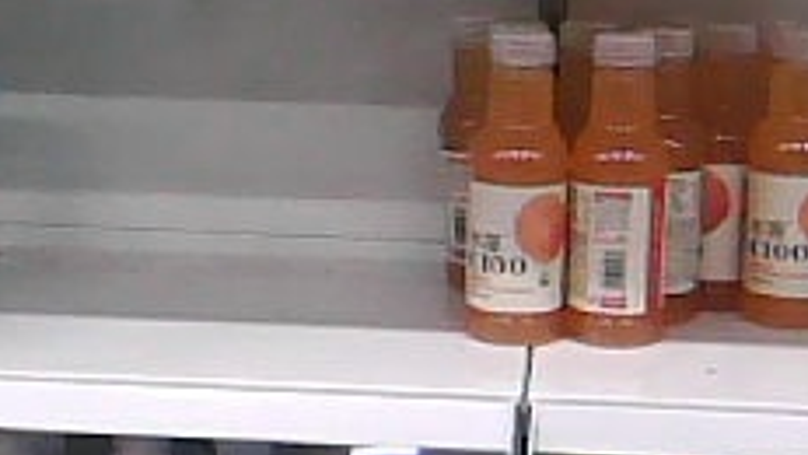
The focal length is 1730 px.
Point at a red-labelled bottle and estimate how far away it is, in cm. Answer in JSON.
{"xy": [519, 159], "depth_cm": 107.0}
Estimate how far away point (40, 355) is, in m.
1.06
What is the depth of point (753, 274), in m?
1.16
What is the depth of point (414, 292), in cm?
122.5
